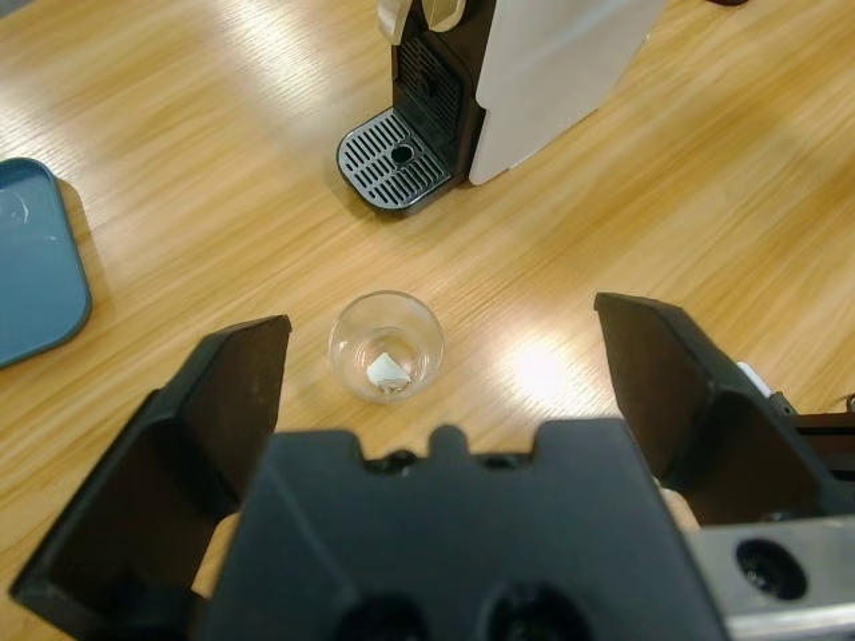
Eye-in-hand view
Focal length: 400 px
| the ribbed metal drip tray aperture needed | 7.2 centimetres |
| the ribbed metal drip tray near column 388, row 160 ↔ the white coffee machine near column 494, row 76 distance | 12.3 centimetres |
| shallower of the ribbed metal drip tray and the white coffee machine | The white coffee machine |
